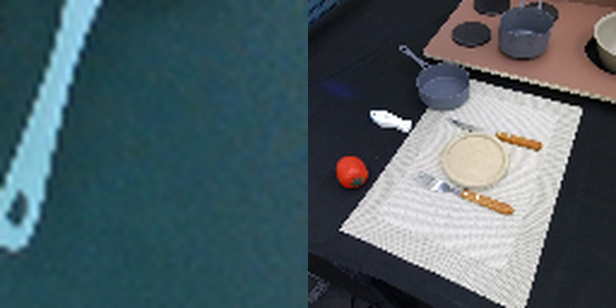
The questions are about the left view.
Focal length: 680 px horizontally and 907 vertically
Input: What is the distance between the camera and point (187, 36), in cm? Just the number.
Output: 30.9
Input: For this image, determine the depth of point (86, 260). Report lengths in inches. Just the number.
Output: 13.0
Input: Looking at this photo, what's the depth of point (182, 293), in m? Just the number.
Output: 0.342
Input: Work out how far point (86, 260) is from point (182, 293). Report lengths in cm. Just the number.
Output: 5.0
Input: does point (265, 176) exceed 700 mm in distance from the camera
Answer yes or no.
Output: no
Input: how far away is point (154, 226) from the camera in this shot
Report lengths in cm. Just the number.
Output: 33.0
